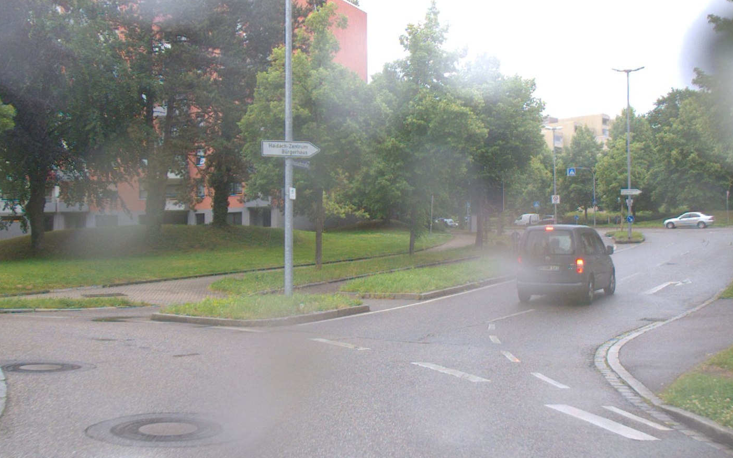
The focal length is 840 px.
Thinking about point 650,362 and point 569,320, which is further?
point 569,320

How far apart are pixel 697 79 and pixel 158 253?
27650mm

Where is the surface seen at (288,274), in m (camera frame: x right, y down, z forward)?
(-2.86, 1.58, 30.69)

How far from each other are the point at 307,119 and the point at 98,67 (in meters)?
13.0

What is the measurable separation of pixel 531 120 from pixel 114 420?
1753 inches

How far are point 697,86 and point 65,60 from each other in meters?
25.2

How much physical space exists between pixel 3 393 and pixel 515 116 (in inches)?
1647

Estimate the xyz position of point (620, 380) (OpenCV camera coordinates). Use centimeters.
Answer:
(292, 165, 983)

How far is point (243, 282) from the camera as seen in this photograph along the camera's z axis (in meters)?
28.3

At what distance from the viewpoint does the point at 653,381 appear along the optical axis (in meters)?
9.70

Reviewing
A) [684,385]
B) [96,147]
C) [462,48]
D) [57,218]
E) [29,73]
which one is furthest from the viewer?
[57,218]

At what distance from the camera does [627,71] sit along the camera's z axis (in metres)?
53.6

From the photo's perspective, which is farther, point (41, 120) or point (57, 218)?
point (57, 218)

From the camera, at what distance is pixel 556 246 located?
71.9ft

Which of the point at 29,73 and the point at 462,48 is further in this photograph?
the point at 462,48

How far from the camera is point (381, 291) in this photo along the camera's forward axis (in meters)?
22.8

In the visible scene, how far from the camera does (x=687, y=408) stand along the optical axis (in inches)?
313

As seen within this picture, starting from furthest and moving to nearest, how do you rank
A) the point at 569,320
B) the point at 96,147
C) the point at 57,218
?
1. the point at 57,218
2. the point at 96,147
3. the point at 569,320

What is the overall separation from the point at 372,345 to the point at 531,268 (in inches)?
332

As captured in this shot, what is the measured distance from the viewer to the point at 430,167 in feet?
137

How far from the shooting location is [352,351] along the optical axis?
1181 cm

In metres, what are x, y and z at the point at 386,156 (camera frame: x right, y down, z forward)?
(0.94, -3.25, 39.96)

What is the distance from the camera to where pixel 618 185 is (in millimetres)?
63544
